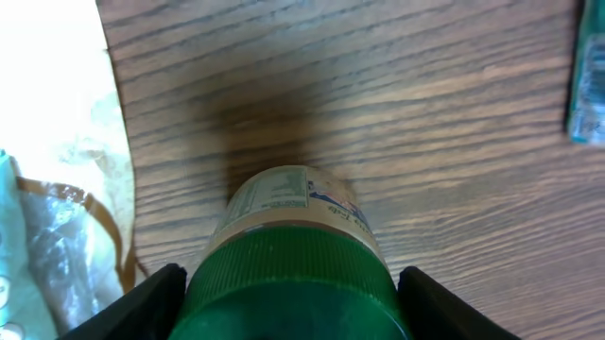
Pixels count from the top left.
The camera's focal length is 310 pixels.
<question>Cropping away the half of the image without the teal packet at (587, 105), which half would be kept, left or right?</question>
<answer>Right</answer>
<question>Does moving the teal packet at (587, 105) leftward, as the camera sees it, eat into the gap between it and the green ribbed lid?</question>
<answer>Yes</answer>
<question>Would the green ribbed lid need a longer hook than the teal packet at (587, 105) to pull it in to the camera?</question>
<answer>No</answer>
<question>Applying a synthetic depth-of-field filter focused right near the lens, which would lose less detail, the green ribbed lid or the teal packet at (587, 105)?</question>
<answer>The green ribbed lid</answer>
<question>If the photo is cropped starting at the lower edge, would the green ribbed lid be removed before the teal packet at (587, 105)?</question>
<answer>Yes</answer>
